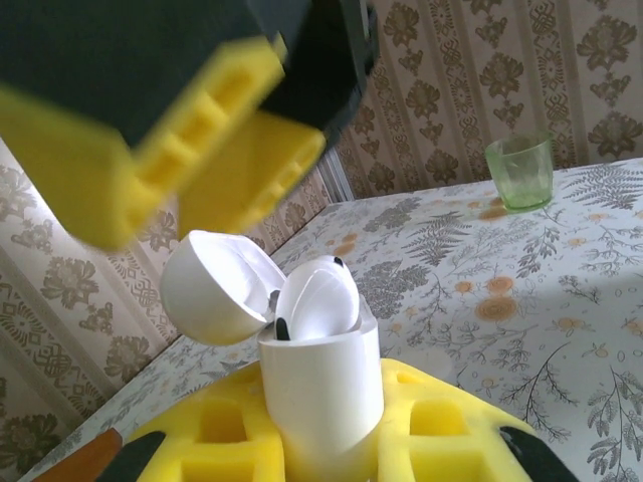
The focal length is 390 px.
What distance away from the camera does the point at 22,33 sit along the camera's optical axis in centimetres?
6.3

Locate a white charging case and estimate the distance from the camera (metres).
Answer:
(324,387), 0.059 metres

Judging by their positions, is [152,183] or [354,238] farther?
[354,238]

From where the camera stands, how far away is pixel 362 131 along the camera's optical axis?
0.836 m

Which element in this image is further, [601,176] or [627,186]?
[601,176]

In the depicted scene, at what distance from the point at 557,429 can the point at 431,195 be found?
0.505 meters

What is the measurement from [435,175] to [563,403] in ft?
1.888

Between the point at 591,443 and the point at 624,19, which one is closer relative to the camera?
the point at 591,443

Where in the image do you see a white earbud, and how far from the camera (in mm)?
(319, 299), 66 mm

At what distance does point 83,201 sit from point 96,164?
1.4 centimetres

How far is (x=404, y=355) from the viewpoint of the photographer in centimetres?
38.8

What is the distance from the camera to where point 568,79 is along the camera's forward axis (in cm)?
59.1

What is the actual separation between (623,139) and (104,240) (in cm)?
73.1

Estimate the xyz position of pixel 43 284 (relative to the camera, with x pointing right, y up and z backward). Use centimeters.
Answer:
(-35.9, -5.5, -49.5)

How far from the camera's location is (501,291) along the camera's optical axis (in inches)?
16.33

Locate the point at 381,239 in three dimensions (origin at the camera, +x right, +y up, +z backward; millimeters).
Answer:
(92, 4, -641)

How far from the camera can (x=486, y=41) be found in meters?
0.623

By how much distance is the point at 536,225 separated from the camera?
1.635 ft

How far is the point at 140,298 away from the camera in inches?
23.04
